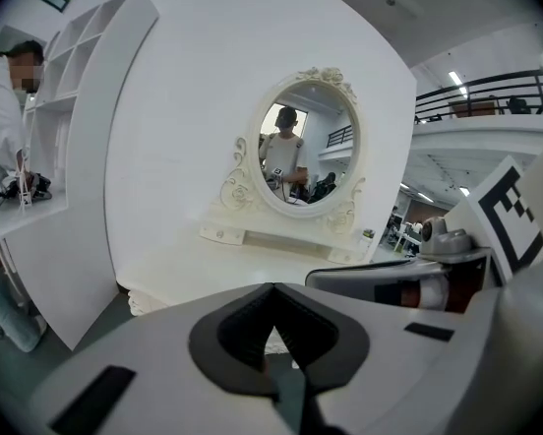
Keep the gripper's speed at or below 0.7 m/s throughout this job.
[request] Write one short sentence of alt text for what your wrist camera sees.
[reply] A gripper faces an ornate white vanity in a bright indoor space, with a person in a cap reflected in its glass.
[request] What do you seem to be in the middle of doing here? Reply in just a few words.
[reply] Approaching a white dressing table
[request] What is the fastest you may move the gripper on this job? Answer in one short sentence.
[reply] I may move the gripper at up to 0.7 m/s.
[request] Could you figure out which of the spot at column 203, row 101 and the tabletop located at column 193, row 276 is farther away?
[reply] The spot at column 203, row 101.
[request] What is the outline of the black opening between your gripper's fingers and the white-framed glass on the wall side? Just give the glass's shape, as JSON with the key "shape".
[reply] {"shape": "oval"}
